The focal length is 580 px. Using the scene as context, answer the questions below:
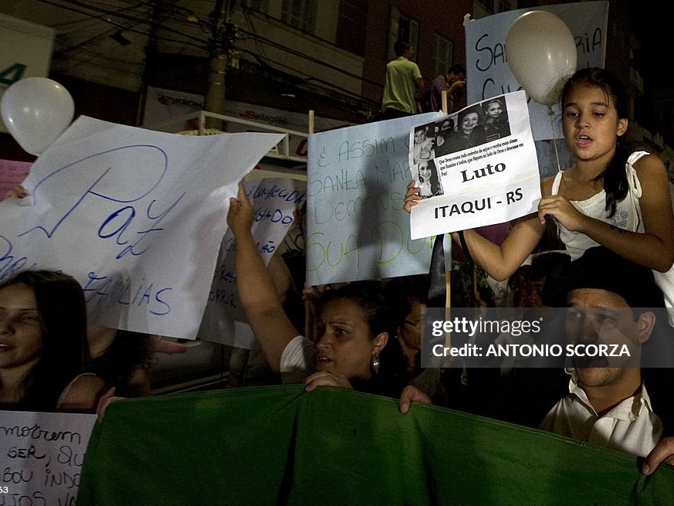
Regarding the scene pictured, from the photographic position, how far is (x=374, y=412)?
52.9 inches

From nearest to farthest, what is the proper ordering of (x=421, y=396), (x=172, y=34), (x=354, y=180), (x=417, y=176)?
(x=421, y=396) → (x=417, y=176) → (x=354, y=180) → (x=172, y=34)

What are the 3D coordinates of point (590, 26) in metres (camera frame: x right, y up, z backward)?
(1.08, 0.97, -2.47)

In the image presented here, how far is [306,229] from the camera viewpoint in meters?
2.65

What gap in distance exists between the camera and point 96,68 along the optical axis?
9734mm

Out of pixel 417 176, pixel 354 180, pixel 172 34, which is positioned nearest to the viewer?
pixel 417 176

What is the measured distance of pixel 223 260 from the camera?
2445 millimetres

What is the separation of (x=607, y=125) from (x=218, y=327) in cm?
164

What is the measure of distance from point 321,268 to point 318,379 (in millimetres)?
899

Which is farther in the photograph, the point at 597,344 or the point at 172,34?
the point at 172,34

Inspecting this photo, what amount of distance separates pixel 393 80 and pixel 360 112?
747 centimetres

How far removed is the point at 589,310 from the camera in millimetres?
1463

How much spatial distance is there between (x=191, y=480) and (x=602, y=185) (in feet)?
4.37

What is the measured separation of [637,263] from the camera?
1453mm

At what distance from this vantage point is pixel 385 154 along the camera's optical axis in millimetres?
2299

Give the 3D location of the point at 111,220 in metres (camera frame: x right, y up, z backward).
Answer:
(-0.81, 0.12, -2.11)

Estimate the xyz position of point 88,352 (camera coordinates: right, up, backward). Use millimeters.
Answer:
(-830, -333, -1948)

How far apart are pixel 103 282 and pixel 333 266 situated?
85cm

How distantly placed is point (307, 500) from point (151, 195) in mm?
1227

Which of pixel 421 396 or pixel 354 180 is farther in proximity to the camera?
pixel 354 180

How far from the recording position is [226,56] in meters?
9.85

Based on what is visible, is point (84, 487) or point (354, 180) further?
point (354, 180)

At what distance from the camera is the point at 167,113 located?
10.7 metres
